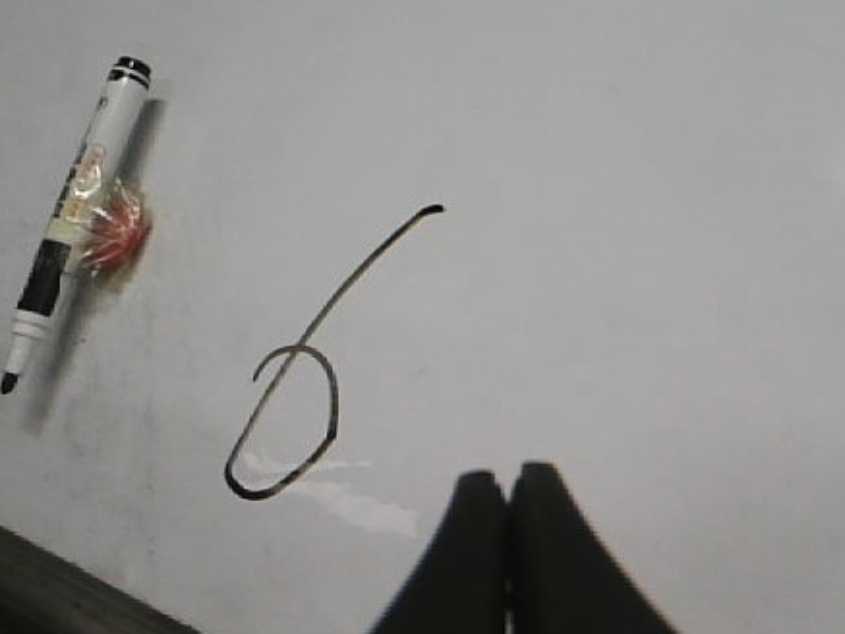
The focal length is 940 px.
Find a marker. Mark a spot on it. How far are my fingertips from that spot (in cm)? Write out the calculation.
Where the fingertips would meet: pixel (514, 540), depth ≈ 11.7 cm
Marker: pixel (116, 115), depth ≈ 38.5 cm
Forward = object depth - fingertip depth = 38.5 - 11.7 = 26.8 cm
Right of the fingertips ≈ -15.9 cm
Down from the fingertips ≈ -10.0 cm
Distance = √(forward² + right² + down²) = √(26.8² + (-15.9)² + (-10.0)²) = 32.7 cm
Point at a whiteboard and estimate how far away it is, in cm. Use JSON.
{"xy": [813, 370], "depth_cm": 25.6}
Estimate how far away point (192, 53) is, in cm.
42.2
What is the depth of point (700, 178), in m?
0.289
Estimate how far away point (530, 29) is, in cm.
34.0
